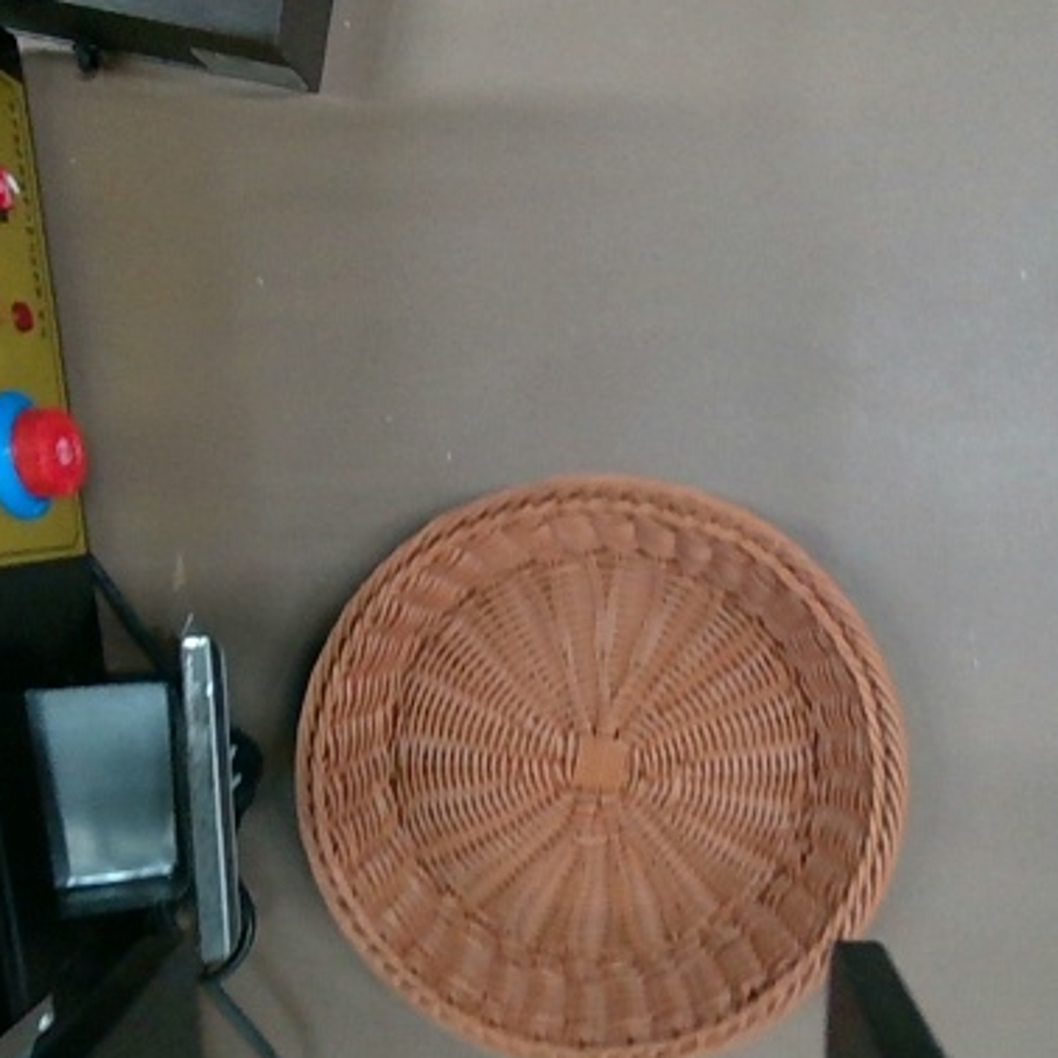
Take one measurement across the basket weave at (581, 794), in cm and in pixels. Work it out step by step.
Physical size ≈ 28.9 cm
Edges: (412, 998), (790, 544)
Size in the image = √((790 - 412)² + (998 - 544)²) = 591 px
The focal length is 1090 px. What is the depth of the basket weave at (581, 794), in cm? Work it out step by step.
Distance = focal length × physical size / size in the image = 1090 × 28.9 / 591 = 53.3 cm
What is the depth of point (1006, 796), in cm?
57.1
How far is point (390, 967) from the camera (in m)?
0.536
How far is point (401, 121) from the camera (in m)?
0.538
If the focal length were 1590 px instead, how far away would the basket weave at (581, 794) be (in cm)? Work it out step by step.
Distance = focal length × physical size / size in the image = 1590 × 28.9 / 591 = 77.8 cm
